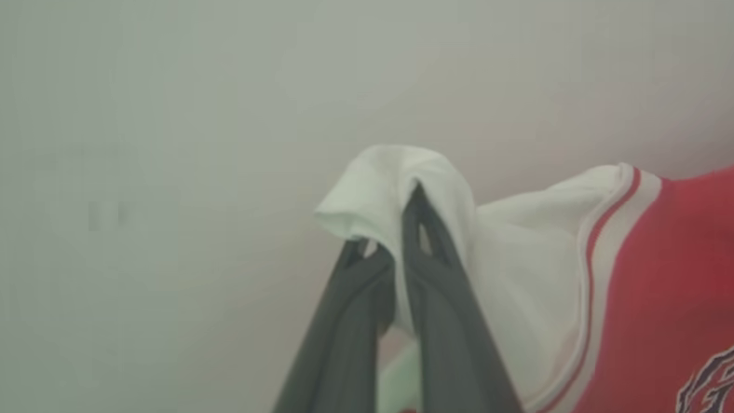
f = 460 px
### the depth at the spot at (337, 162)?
22.4 cm from the camera.

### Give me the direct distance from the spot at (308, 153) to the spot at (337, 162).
Straight line: 1.5 cm.

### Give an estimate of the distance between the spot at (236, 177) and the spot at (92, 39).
~8.2 cm

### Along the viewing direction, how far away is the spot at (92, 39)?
19.6 cm, roughly.

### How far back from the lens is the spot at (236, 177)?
Looks like 21.9 cm.

